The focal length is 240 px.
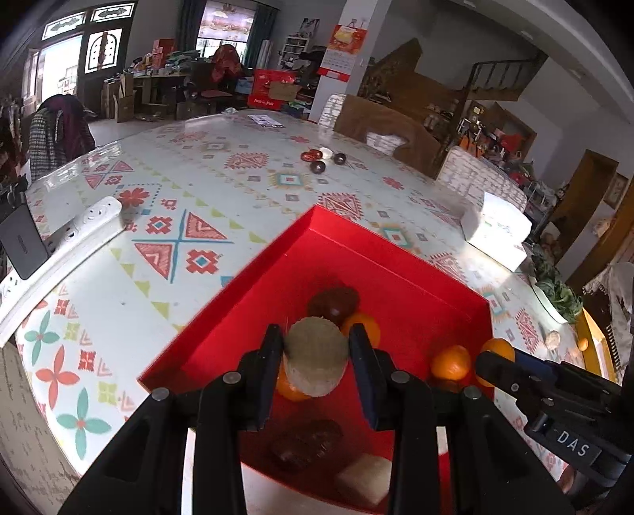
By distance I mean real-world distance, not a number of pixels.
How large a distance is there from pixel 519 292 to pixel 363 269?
0.347m

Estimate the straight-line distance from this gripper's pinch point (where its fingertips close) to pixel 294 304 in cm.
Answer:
7.3

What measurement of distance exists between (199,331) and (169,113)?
3.877 metres

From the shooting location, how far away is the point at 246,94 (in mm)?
2680

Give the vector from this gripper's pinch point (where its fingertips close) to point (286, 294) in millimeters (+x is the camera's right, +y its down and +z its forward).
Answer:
(-25, -11, 74)

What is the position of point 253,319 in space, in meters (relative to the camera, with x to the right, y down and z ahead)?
(-0.049, 0.040, 0.180)

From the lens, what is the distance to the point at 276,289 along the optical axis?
20.5cm

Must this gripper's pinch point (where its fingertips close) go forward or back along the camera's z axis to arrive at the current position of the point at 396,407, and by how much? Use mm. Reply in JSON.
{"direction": "back", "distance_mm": 66}

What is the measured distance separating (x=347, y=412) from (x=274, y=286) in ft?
0.389

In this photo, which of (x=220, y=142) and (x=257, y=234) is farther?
(x=220, y=142)

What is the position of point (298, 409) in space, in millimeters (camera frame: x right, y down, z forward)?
(-12, 94, 141)

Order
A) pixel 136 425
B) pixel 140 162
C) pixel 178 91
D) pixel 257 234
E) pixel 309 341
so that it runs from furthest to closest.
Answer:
pixel 178 91 > pixel 140 162 > pixel 257 234 > pixel 309 341 > pixel 136 425

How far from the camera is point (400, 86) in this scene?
295.5cm

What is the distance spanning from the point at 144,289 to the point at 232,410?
0.536 feet

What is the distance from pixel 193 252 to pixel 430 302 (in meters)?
0.252

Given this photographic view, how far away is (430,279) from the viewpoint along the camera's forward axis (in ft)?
0.804

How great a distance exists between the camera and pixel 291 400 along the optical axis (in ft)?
0.474

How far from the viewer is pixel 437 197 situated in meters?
0.511

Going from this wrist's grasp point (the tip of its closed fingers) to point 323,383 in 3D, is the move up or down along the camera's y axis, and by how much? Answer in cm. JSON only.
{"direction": "down", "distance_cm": 2.1}

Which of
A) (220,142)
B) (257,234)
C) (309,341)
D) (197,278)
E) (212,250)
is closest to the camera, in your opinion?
(309,341)

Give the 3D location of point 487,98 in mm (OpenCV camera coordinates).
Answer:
(3078, -3038, 2744)

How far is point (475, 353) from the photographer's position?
20.0cm

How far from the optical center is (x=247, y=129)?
0.504 metres

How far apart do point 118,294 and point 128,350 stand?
55mm

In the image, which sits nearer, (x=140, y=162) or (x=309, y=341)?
(x=309, y=341)

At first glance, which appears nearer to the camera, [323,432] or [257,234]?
[323,432]

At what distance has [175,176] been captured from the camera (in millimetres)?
295
